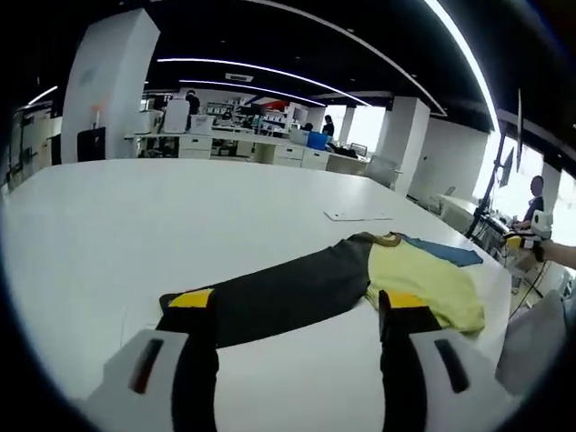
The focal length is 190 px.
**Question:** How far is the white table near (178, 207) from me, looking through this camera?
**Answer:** 40.8 centimeters.

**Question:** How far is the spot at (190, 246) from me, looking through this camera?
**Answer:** 30.3 centimeters.

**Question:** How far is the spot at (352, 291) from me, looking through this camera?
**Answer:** 27.5 centimeters.

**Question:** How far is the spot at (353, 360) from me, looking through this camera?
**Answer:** 17.0 centimeters.

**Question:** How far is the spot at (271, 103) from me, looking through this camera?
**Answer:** 547.4 centimeters.

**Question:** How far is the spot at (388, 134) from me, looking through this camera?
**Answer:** 399.2 centimeters.

